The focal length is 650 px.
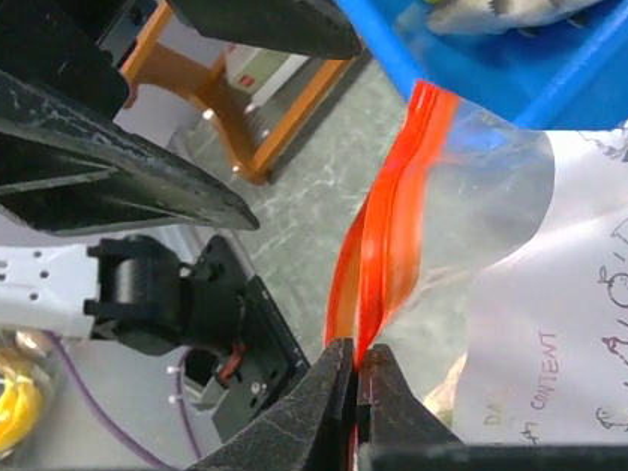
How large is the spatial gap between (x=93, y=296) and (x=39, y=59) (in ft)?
1.104

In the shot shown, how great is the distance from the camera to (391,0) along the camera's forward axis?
1.557 ft

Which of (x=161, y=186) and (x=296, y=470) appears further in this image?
(x=161, y=186)

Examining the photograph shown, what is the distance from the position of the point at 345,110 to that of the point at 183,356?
11.39 inches

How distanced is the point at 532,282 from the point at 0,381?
34.86 inches

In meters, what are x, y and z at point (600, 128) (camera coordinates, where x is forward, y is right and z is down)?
(0.311, 0.142, -0.053)

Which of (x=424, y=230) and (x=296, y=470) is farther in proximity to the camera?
(x=424, y=230)

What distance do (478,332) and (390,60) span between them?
25.2 cm

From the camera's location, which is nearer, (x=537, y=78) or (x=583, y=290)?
(x=583, y=290)

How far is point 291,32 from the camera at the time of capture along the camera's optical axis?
207 mm

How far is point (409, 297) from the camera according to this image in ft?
0.469

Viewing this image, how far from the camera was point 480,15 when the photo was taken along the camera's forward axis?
0.433m

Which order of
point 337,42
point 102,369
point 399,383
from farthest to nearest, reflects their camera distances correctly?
1. point 102,369
2. point 337,42
3. point 399,383

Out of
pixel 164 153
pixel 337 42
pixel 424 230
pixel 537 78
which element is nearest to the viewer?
pixel 424 230

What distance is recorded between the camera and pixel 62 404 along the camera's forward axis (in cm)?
88.7

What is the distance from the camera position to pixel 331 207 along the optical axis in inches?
22.76

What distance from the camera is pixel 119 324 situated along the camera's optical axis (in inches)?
20.53

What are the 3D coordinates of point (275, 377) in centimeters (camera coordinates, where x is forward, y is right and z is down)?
(56.3, -3.2, 12.3)

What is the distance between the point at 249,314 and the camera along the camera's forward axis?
61.0cm

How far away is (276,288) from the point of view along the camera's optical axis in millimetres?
608

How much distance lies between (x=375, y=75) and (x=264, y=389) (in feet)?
0.953

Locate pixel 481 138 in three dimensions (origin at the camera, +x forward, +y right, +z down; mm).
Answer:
(165, 43, -25)

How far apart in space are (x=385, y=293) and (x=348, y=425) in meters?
0.048
